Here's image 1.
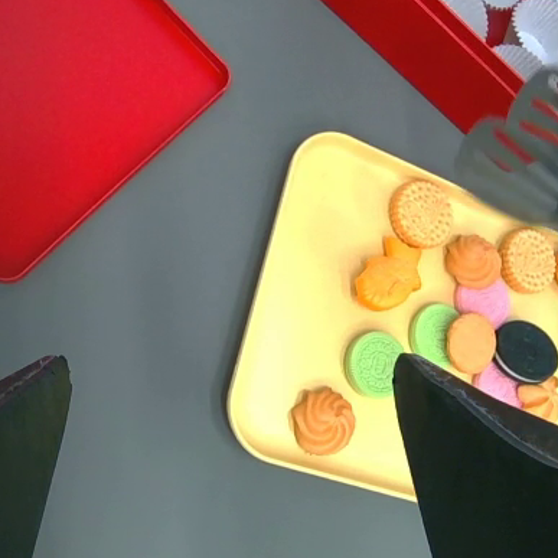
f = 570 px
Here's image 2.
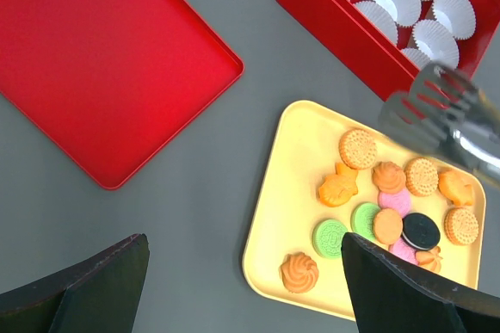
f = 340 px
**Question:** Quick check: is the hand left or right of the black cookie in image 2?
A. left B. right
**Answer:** A

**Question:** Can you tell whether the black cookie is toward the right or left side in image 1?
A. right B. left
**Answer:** A

